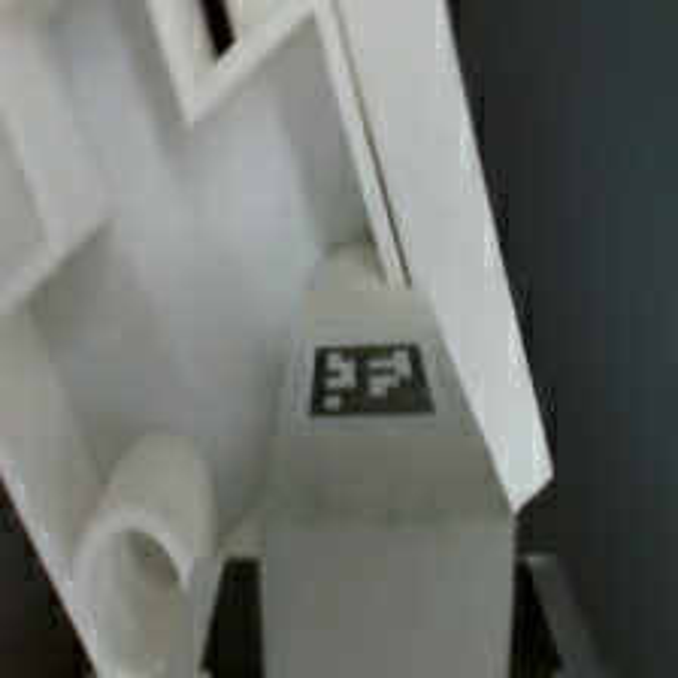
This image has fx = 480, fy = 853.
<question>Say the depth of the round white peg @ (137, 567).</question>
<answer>Around 15.1 cm</answer>
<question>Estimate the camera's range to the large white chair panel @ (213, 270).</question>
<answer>Around 14.2 cm</answer>
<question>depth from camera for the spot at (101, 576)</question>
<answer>Around 13.8 cm</answer>
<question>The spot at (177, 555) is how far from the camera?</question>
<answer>Around 13.1 cm</answer>
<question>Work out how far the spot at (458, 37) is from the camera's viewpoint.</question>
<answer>Around 13.4 cm</answer>
